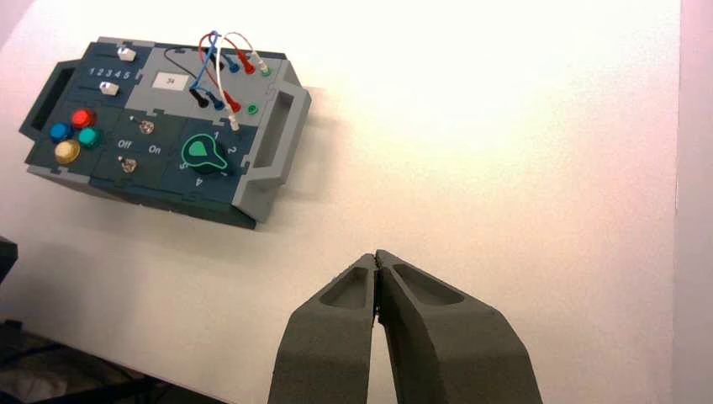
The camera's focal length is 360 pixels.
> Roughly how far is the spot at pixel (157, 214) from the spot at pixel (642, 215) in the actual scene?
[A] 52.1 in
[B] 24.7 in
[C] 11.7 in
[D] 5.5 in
B
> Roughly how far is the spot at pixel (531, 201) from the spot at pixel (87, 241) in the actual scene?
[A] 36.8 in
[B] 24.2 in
B
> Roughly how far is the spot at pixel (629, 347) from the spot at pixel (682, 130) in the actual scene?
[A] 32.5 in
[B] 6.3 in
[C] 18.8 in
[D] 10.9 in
D
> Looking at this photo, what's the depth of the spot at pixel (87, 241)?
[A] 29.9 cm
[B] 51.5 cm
B
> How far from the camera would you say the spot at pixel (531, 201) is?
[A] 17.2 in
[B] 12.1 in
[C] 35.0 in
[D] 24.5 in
A
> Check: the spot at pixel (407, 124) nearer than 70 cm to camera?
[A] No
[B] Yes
B
